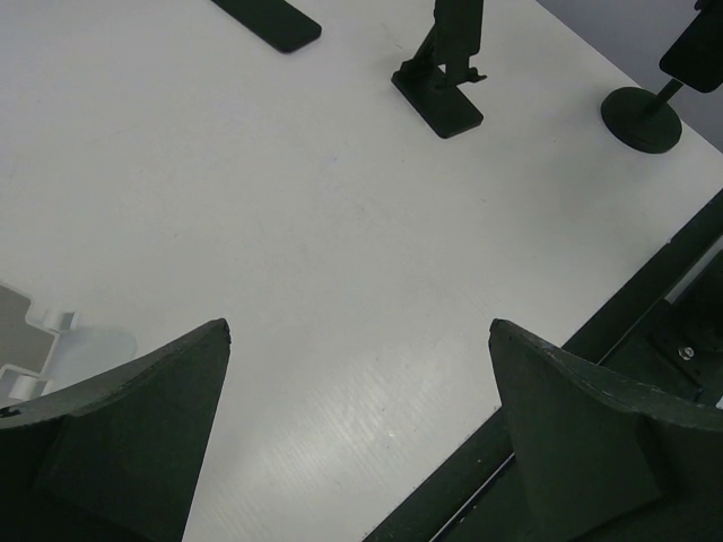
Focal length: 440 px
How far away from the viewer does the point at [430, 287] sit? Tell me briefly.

It's about 0.436 meters away.

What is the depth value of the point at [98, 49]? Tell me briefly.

I'd say 0.493 meters.

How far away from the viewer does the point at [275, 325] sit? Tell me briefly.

I'd estimate 0.390 meters.

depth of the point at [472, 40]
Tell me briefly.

Roughly 0.489 meters.

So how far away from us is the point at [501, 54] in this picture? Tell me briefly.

0.624 meters or so.

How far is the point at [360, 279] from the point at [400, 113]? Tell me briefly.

Around 0.232 meters, point to point.

